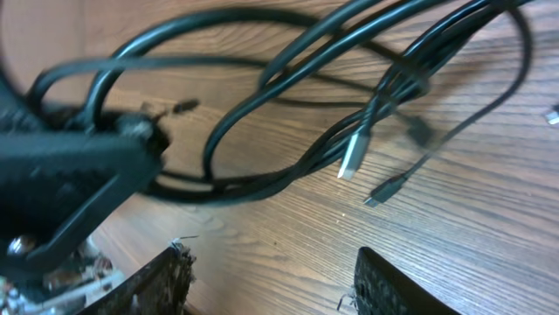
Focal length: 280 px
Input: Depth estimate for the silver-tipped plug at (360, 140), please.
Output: approximately 14.6 cm
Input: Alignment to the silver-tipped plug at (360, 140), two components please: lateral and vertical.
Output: right 4.3 cm, then up 1.8 cm
